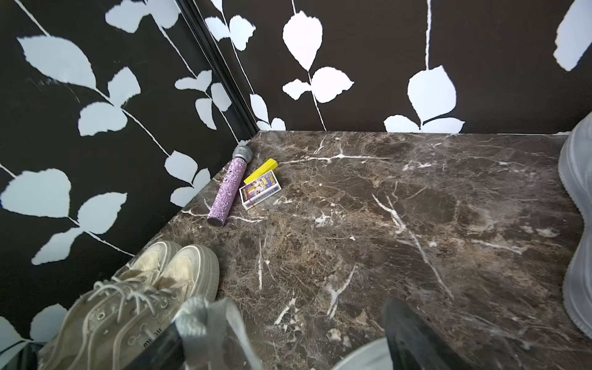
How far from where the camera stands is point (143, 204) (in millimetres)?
548

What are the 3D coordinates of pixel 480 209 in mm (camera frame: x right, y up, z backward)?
(245, -23, -271)

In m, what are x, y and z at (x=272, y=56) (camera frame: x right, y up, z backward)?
(-0.050, 0.304, -0.507)

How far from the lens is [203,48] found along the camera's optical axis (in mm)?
584

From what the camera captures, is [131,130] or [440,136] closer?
[440,136]

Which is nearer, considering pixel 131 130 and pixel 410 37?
pixel 410 37

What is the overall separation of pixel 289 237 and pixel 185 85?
500 millimetres

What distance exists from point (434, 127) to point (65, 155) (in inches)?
29.54

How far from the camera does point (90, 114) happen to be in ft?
1.462

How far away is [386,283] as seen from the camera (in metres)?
0.255

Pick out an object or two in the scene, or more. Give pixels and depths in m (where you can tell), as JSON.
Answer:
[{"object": "mic", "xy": [226, 192], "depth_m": 0.469}, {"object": "lace", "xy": [192, 316]}]

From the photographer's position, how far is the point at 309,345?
24.2 centimetres

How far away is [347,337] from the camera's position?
23.4 centimetres

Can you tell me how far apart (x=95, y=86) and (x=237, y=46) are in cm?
32.9

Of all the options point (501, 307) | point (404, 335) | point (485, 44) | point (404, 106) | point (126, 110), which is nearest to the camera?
point (404, 335)

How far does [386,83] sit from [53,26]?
2.084 ft

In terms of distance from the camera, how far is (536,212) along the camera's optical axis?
0.244m

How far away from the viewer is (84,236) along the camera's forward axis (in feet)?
1.557
